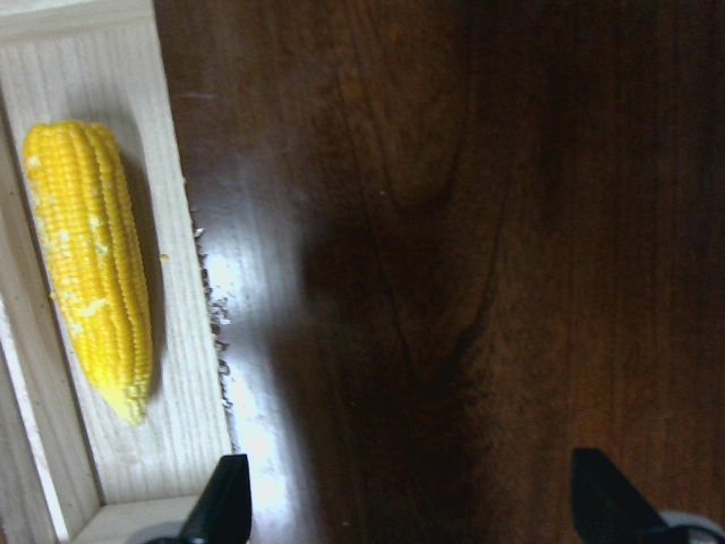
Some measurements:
Give me the range from the camera to the spot at pixel column 637, row 90. Answer in mm.
Answer: 231
how far is the spot at pixel column 502, row 432 from the spot at pixel column 629, row 74 in real life
Answer in mm.
Answer: 176
Can you tell me which is farther away, the spot at pixel column 325, row 76 or the spot at pixel column 139, row 365?
Answer: spot at pixel column 139, row 365
Estimate the distance between the camera and the spot at pixel column 623, row 355. Answer in mm.
Answer: 257
